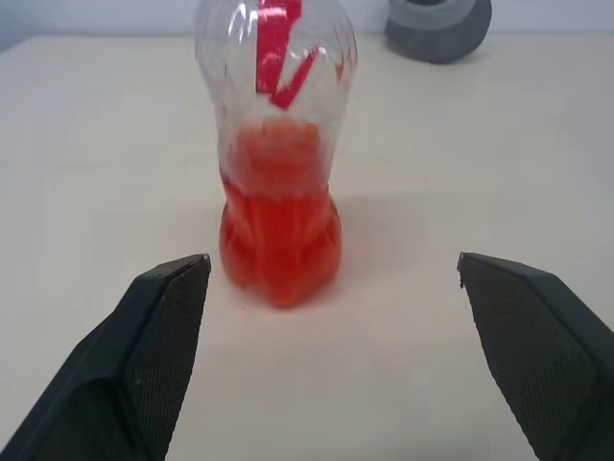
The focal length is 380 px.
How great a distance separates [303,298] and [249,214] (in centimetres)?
6.2

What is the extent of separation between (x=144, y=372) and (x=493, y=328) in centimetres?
7.4

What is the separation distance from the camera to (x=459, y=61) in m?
0.467

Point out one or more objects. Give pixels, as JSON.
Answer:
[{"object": "bottle", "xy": [278, 143]}]

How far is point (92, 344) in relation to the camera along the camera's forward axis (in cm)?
6.2

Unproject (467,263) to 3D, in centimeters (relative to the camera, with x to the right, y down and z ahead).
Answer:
(4.3, 0.8, 10.1)

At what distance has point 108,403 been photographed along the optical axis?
0.191 feet

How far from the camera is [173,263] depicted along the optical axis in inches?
3.62

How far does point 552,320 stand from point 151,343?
71mm

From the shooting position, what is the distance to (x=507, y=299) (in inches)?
3.17

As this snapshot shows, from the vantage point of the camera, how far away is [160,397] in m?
0.069

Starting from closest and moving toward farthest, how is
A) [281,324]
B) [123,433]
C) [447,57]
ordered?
1. [123,433]
2. [281,324]
3. [447,57]

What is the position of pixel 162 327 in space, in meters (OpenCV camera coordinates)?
(-0.027, 0.018, 0.070)

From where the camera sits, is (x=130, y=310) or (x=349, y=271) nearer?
(x=130, y=310)

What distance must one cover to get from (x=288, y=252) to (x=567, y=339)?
0.123 m

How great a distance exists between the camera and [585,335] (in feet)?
0.202

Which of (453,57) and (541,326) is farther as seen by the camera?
(453,57)

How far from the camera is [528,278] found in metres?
0.075
